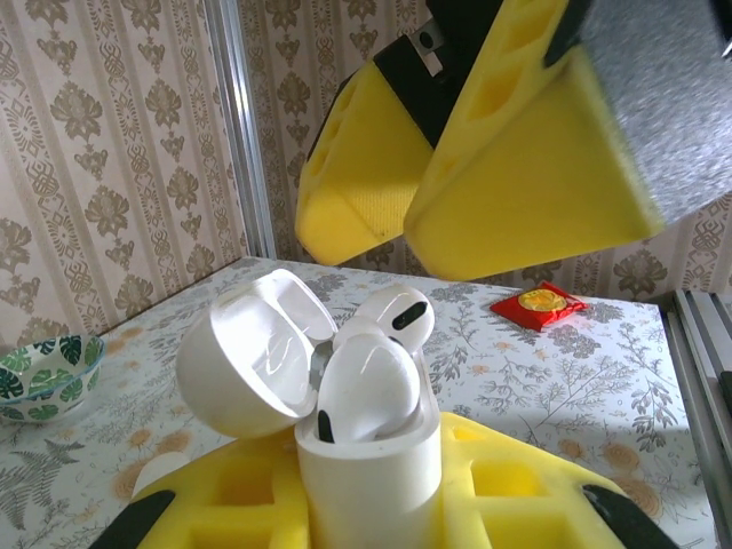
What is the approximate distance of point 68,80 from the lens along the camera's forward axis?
1.858 feet

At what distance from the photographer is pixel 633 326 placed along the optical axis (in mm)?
556

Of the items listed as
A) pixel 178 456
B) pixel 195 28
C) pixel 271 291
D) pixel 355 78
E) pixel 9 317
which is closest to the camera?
pixel 271 291

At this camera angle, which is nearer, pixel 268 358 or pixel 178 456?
pixel 268 358

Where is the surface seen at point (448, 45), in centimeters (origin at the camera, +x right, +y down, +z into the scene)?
(2.5, -7.3, 14.0)

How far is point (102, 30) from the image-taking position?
598mm

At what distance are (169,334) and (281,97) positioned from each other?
44.9cm

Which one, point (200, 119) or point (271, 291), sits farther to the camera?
point (200, 119)

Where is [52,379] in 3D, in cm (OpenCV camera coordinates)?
(-36.3, 11.9, 50.3)

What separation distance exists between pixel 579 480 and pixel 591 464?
0.364 m

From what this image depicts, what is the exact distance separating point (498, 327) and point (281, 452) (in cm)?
53.8

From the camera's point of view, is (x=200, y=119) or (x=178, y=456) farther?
(x=200, y=119)

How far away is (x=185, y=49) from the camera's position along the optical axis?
720 mm

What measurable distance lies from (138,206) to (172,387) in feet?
1.043

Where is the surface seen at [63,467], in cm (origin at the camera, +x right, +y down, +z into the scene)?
(-27.9, 17.5, 40.2)

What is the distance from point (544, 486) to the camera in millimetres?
63

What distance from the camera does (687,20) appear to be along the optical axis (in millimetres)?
66

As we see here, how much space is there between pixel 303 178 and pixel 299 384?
92 millimetres

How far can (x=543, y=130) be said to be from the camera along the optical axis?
65 millimetres

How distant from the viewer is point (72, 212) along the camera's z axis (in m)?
0.589

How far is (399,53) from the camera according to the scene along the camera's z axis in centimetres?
14.1

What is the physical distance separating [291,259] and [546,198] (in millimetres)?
874

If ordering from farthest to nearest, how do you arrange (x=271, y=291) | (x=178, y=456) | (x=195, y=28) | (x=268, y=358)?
1. (x=195, y=28)
2. (x=178, y=456)
3. (x=271, y=291)
4. (x=268, y=358)
